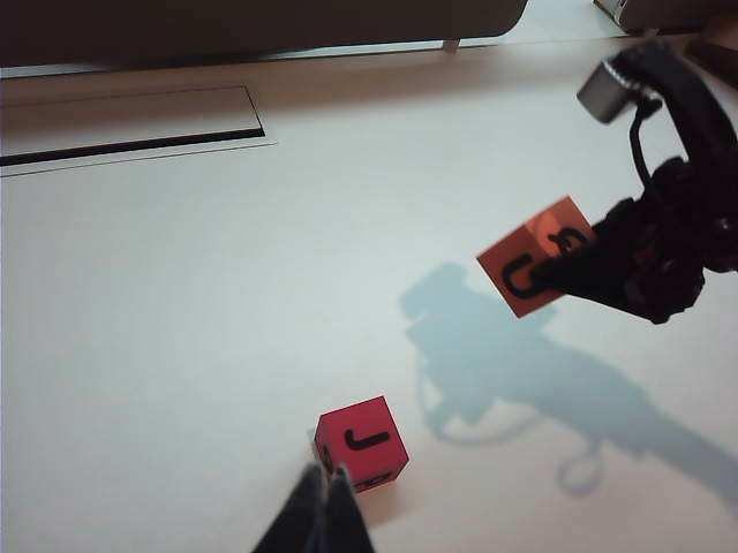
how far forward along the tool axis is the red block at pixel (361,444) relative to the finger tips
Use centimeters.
20.8 cm
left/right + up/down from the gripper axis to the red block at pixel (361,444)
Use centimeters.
left 0.5 cm, down 20.9 cm
